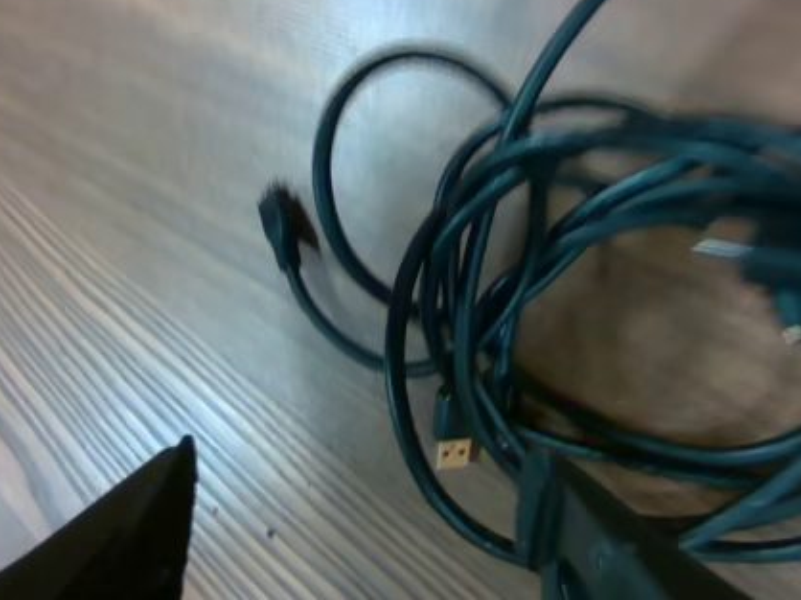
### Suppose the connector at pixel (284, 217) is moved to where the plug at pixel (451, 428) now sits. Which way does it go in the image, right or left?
right

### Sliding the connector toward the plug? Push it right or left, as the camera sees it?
right

